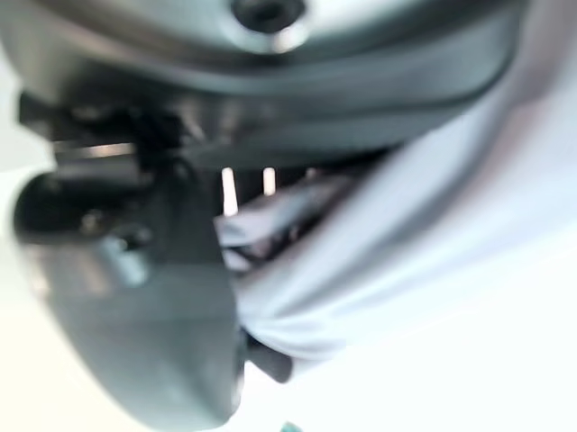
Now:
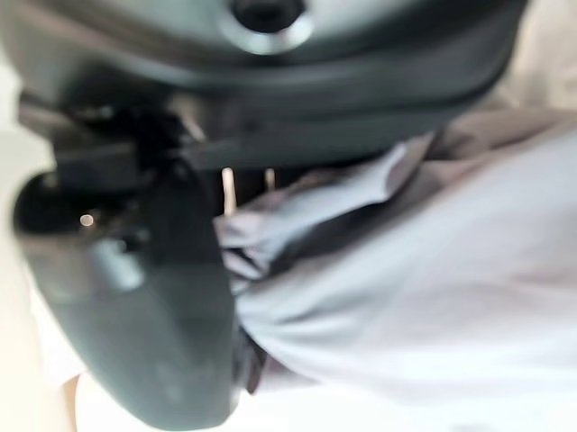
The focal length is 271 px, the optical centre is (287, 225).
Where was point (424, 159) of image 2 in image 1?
hidden
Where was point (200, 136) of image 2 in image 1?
on the gripper
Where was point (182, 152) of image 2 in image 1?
on the gripper
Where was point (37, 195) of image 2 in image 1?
on the gripper
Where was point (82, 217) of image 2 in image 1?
moved
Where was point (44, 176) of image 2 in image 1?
on the gripper
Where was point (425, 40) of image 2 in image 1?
on the gripper
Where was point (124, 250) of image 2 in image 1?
on the gripper
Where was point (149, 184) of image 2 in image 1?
on the gripper
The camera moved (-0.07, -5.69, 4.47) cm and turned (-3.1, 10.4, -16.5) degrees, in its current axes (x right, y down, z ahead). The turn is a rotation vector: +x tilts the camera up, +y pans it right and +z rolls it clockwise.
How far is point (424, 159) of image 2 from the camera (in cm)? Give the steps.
In image 1: hidden, so can't triangulate
Depth ≈ 12.0 cm
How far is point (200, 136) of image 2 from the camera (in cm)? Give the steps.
In image 1: it moves with the camera, so can't triangulate
Depth ≈ 6.3 cm
